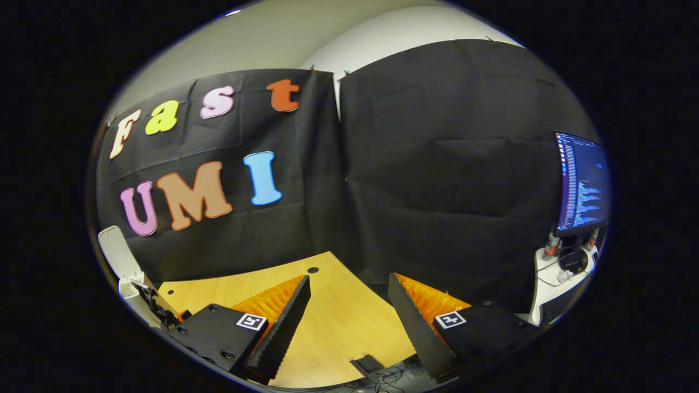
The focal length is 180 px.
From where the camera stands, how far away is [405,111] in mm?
711

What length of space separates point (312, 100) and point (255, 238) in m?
1.000

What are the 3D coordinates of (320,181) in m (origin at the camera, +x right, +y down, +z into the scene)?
(-0.129, -0.223, 1.053)

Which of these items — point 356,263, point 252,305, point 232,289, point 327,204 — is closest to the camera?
point 252,305

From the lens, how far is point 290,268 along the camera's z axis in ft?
2.912

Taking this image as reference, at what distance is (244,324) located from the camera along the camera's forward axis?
6.3cm

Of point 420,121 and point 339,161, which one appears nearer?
point 420,121

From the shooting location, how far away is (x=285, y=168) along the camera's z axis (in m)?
0.920

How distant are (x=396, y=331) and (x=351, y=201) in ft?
2.917

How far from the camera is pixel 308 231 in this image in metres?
1.046

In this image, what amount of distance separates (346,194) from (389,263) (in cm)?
57.9

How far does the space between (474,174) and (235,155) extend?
1107mm

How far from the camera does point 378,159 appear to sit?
0.913 metres

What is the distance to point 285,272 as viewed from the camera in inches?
33.49

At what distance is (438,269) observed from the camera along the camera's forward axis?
0.790 meters

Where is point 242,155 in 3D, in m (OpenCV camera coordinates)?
(-0.513, -0.341, 0.778)

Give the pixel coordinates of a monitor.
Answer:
[581, 183]

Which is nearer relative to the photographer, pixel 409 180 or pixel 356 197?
pixel 409 180
